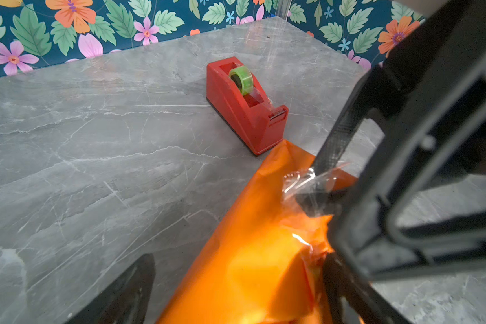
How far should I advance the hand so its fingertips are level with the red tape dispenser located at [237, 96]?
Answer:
22.2cm.
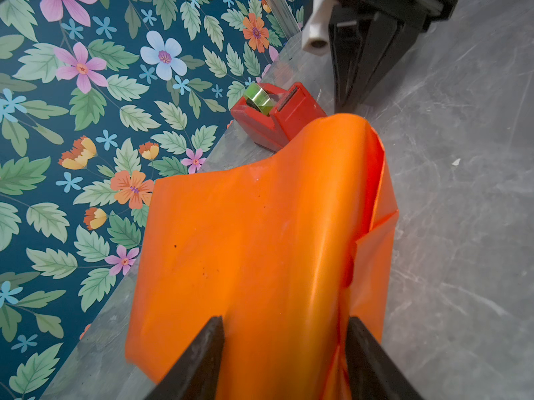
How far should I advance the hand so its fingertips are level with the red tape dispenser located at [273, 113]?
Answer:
19.2cm.
